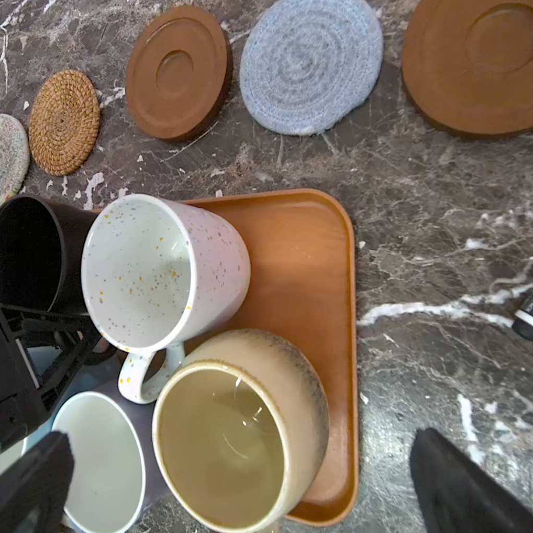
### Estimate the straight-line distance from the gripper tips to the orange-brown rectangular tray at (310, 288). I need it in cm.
17.6

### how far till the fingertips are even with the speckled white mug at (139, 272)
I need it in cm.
17.6

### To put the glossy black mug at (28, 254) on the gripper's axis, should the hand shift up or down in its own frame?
down

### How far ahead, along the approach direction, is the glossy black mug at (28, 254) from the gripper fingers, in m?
0.195

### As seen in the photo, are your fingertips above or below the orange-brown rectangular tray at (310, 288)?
below

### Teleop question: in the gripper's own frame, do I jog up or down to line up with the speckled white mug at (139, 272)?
down

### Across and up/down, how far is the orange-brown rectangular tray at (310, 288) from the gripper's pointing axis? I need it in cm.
right: 5.2 and down: 5.3

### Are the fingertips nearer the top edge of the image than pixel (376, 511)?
yes

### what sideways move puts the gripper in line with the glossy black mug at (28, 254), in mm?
left: 175

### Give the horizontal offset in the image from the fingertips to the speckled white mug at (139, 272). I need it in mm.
left: 78

